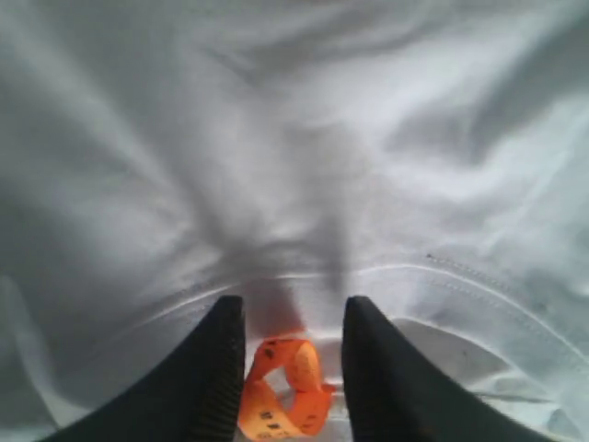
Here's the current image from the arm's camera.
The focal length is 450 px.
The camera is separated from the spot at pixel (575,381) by 6.7in.
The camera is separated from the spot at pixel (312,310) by 5.6in.
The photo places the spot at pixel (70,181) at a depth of 4.8in.
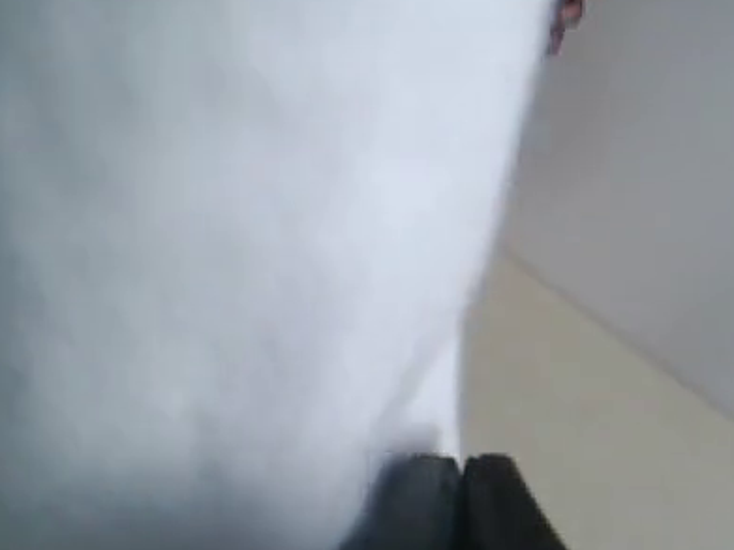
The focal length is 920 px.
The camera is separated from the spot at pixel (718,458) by 20.8in.
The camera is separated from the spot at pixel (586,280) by 22.3in.
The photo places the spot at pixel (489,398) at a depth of 19.8in.
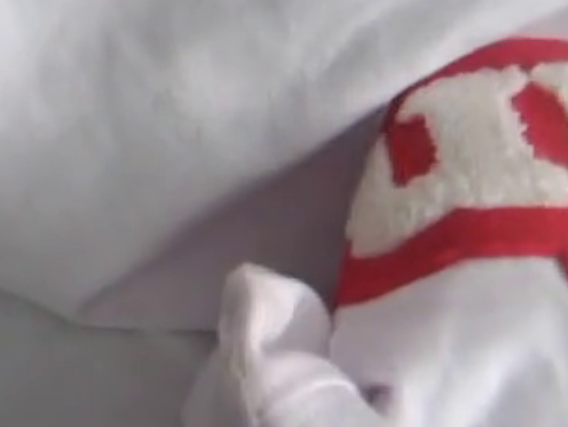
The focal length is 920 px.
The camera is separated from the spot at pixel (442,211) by 6.9in.
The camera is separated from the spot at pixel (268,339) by 6.2in.
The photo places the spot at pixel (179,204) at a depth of 9.2in.
